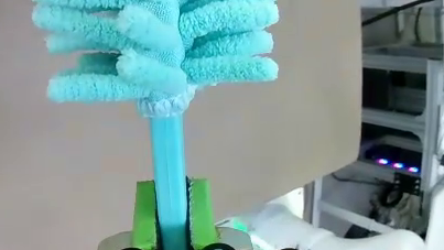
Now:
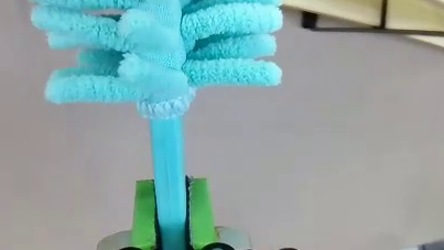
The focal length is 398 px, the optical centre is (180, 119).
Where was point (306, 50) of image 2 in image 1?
hidden
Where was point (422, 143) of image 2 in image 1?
[259, 84]
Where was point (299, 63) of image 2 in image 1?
hidden
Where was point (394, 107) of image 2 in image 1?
hidden
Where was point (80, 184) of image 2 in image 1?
out of view
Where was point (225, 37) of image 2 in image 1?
moved
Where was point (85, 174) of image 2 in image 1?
out of view
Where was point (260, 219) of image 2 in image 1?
[75, 215]
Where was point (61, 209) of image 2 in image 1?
out of view
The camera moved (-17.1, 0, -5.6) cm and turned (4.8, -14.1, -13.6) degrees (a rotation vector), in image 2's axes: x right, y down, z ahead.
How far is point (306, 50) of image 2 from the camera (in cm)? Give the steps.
In image 1: hidden, so can't triangulate
Depth ≈ 57.1 cm
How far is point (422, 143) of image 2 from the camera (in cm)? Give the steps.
In image 1: (259, 84)
Lens distortion: too large to triangulate
Depth ≈ 67.2 cm
